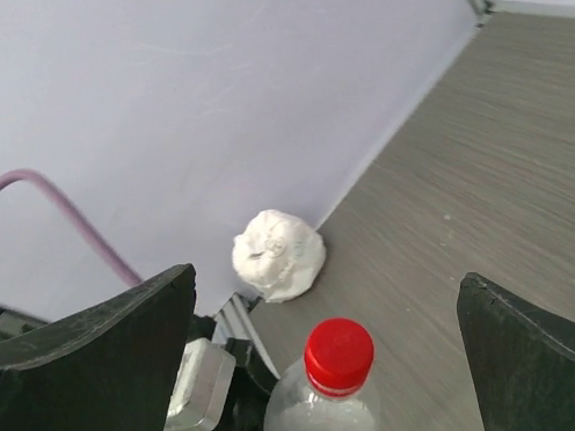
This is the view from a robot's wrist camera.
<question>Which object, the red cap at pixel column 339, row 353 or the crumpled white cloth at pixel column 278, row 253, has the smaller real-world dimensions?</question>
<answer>the red cap</answer>
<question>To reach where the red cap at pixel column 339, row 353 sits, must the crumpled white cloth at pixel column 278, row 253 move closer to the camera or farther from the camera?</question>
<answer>closer</answer>
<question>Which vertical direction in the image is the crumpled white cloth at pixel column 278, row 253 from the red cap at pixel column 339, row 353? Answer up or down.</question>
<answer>up</answer>
